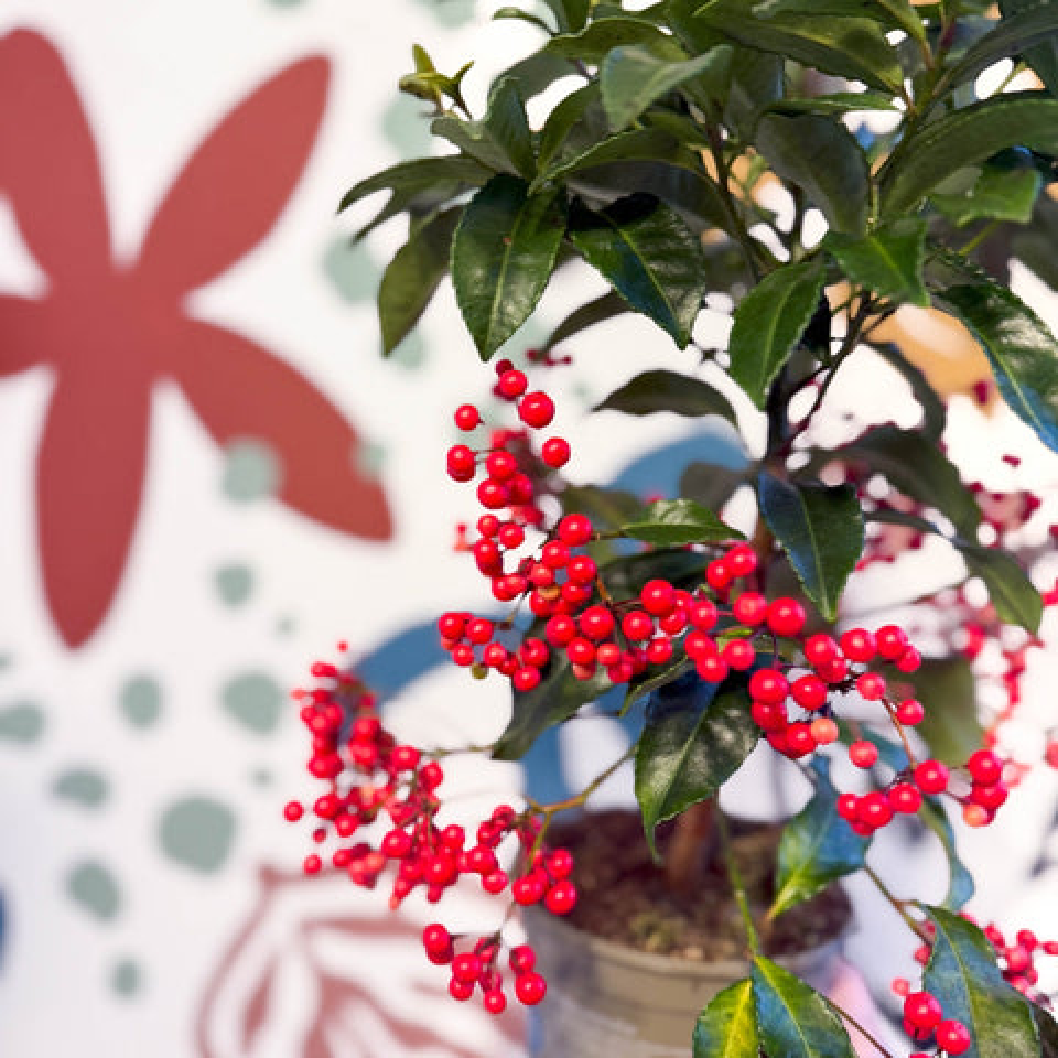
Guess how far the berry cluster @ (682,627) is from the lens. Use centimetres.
Looks like 55.0 centimetres.
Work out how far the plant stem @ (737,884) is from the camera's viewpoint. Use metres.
Maybe 0.642 metres.
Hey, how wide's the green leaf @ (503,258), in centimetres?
3.8 centimetres wide.
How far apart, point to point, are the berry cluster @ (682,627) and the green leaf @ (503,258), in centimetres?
It comes to 15.3 centimetres.
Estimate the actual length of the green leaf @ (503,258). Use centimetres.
Approximately 6.8 centimetres.
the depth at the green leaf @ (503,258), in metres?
Looks like 0.548 metres.
